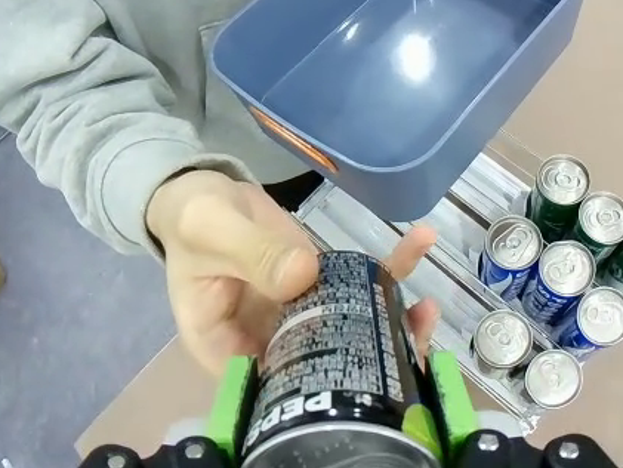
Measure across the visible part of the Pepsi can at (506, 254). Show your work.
Physical size ≈ 4.7 cm
Opposite edges: (486, 244), (532, 268)
Size in the image = √((532 − 486)² + (268 − 244)²) = 52 px
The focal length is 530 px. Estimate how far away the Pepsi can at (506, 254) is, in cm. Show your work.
Distance from the camera = focal length × physical size ÷ size in the image = 530 × 4.7 ÷ 52 = 47.9 cm
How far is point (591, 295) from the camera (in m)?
0.425
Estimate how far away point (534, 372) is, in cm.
42.8
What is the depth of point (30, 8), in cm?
33.7
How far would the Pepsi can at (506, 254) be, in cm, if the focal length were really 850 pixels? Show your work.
Distance from the camera = focal length × physical size ÷ size in the image = 850 × 4.7 ÷ 52 = 76.8 cm
